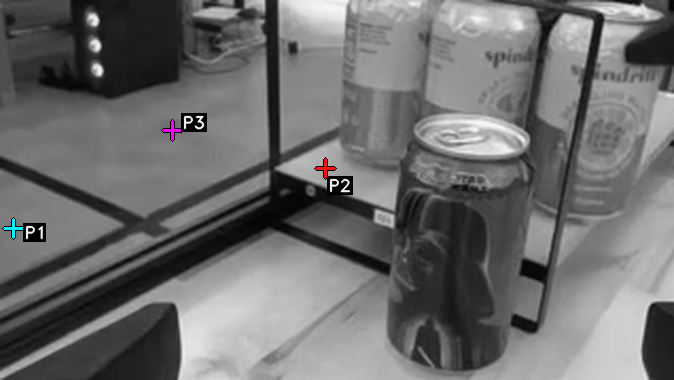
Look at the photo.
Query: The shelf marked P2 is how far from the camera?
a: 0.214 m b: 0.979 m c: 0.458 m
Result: c
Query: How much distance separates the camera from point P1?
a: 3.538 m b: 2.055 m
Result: b
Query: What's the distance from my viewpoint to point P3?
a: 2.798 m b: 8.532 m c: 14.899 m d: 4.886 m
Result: a
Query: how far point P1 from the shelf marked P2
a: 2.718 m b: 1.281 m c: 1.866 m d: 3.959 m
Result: c
